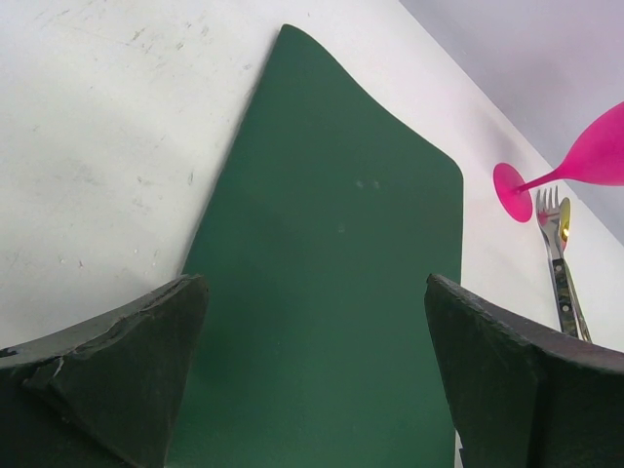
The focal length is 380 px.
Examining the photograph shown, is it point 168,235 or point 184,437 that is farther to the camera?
point 168,235

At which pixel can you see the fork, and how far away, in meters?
[558, 253], 0.441 meters

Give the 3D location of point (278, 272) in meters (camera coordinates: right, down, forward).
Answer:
(-0.020, 0.021, 0.232)

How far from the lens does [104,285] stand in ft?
0.590

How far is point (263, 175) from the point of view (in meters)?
0.248

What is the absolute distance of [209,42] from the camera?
0.260 m

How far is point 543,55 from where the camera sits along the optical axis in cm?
44.6

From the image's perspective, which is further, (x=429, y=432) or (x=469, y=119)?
(x=469, y=119)

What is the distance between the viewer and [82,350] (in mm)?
76

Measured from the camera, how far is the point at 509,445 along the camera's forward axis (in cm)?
8.4

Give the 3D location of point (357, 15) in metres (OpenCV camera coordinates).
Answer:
(0.045, -0.220, 0.375)

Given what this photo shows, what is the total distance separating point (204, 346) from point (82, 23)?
193 millimetres

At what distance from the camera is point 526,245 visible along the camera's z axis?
42.1 centimetres

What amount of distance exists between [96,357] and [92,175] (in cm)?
14.4

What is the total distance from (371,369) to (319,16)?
300 mm

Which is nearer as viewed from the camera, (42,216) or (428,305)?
(428,305)

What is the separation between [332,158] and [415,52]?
8.58 inches

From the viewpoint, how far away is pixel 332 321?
0.797ft
